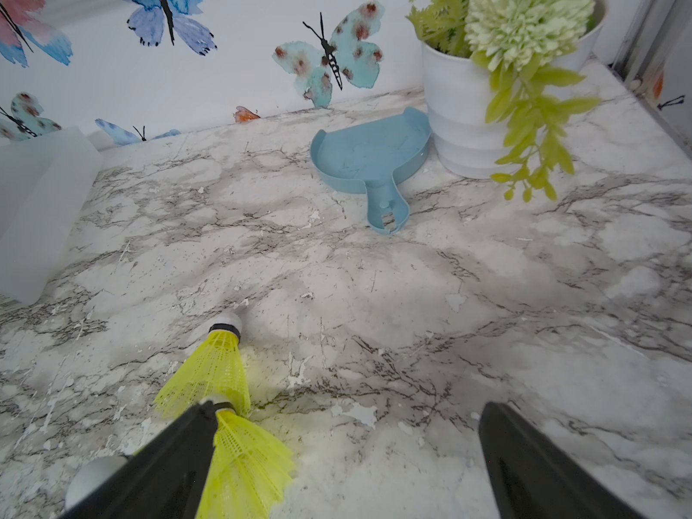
Operator: Need the left-right offset of the white flower pot at pixel (462, 126) wrt the fingertips.
Robot: Just about 10 cm right.
Operator: teleop check: sideways distance from claw to the shuttlecock at pixel (214, 367)?
Robot: 9 cm left to line up with the shuttlecock at pixel (214, 367).
Operator: From fingertips to the blue dustpan at pixel (372, 152), what's the distance?
Robot: It's 30 cm.
Operator: Give me the depth of the shuttlecock at pixel (214, 367).
Robot: It's about 19 cm away.
